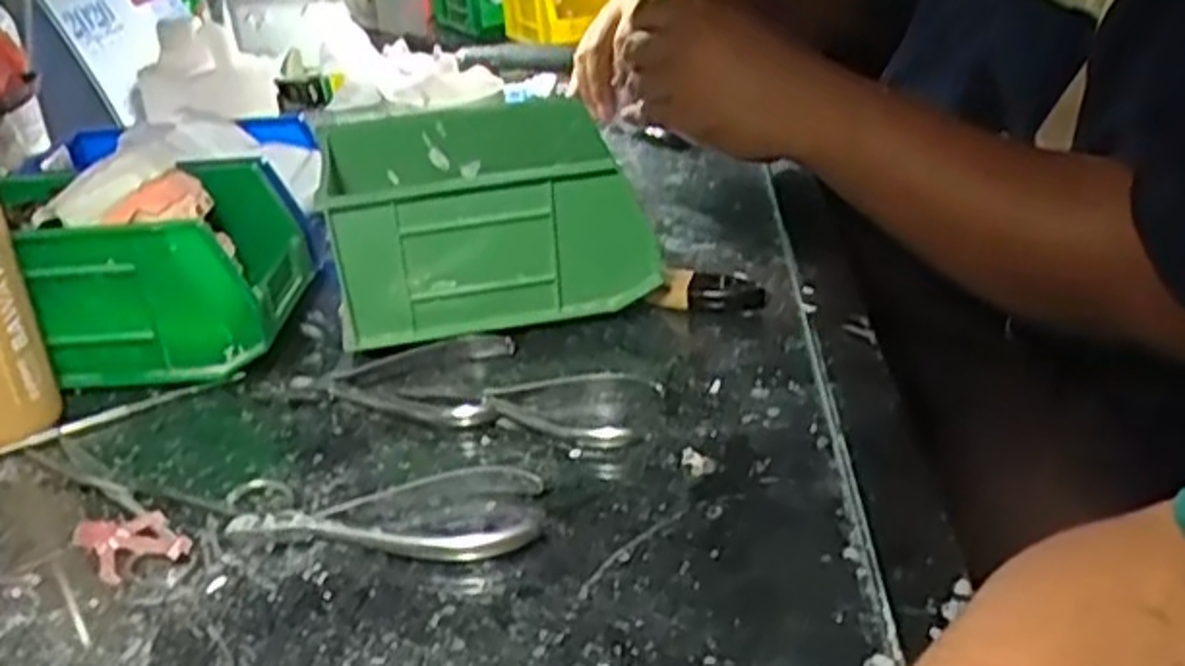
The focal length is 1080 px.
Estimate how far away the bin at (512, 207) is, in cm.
59.0
